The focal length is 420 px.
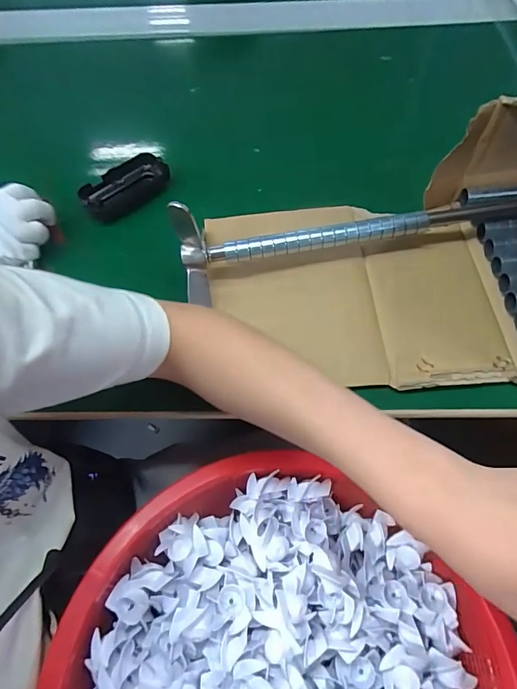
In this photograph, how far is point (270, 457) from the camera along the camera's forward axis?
435 mm

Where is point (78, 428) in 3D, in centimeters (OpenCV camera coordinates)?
(-22.0, 10.2, 51.7)

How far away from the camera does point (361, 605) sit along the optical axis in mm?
409

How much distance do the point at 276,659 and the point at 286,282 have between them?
354mm

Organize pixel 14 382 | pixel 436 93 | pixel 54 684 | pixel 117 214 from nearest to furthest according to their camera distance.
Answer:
pixel 14 382, pixel 54 684, pixel 117 214, pixel 436 93

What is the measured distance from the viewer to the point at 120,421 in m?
0.526

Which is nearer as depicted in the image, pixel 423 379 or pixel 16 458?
pixel 16 458

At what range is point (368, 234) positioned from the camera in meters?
0.444

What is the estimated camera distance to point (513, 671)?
1.244 feet

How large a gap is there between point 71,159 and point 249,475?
1.237 metres

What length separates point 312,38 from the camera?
0.774 metres

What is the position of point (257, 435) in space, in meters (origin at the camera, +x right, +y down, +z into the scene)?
(-0.002, 0.118, 0.545)

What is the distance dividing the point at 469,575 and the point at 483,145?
42.6cm

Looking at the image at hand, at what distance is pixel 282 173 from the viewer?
130.2 centimetres

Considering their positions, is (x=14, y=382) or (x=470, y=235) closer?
(x=14, y=382)

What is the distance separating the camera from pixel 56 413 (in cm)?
40.2

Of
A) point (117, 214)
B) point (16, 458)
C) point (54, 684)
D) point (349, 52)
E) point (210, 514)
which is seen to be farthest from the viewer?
point (349, 52)

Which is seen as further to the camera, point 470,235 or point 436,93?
point 436,93

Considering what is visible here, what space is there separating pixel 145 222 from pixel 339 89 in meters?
0.681

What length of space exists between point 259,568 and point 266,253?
1.035ft

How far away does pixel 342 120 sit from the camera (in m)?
1.053

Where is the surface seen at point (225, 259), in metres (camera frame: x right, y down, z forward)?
(-0.034, -0.089, 0.439)

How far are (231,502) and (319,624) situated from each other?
14.5 centimetres
